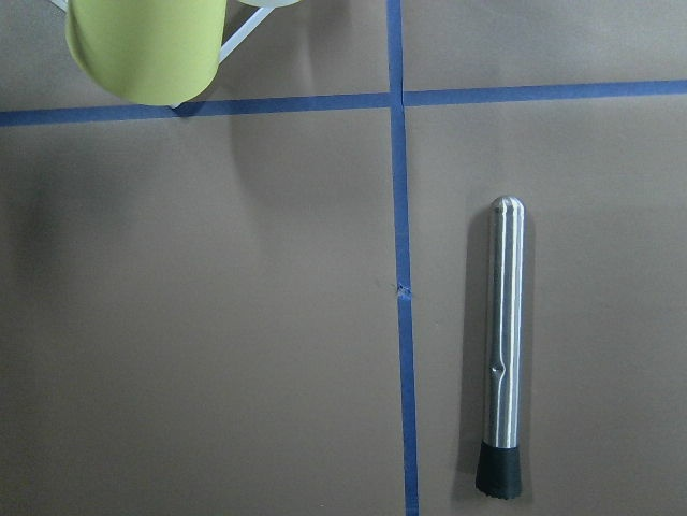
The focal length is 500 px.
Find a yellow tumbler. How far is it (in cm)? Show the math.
Pixel: (151, 51)
Edges: (71, 52), (219, 52)
Apparent size = 219 − 71 = 148 px
True size ≈ 6.9 cm
Depth = focal length × true size ÷ apparent size = 500 × 6.9 ÷ 148 = 23.3 cm
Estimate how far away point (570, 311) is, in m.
0.360
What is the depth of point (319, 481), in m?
0.370
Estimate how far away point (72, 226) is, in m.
0.349
